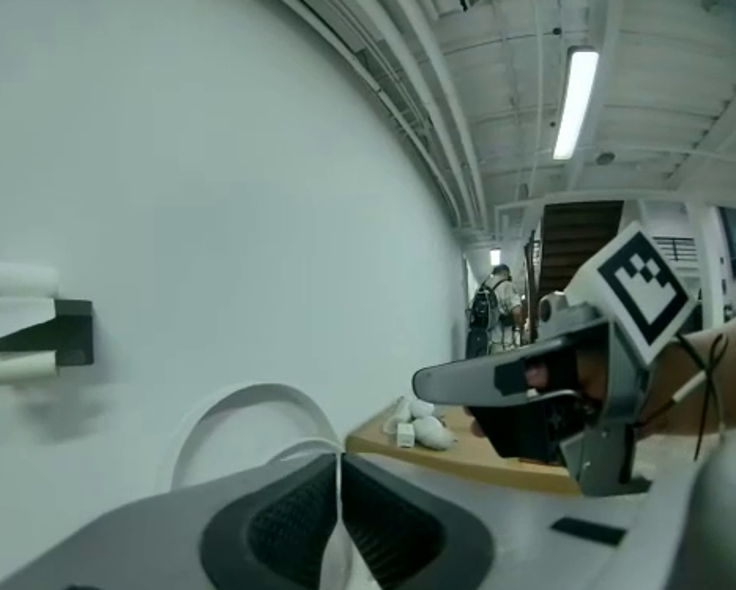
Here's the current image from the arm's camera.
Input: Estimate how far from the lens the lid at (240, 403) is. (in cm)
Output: about 29.3 centimeters
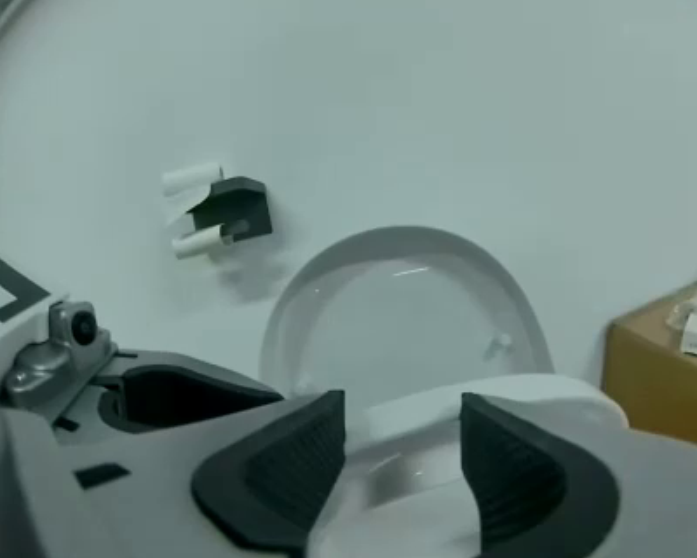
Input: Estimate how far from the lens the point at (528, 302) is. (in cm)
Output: about 26.7 centimeters
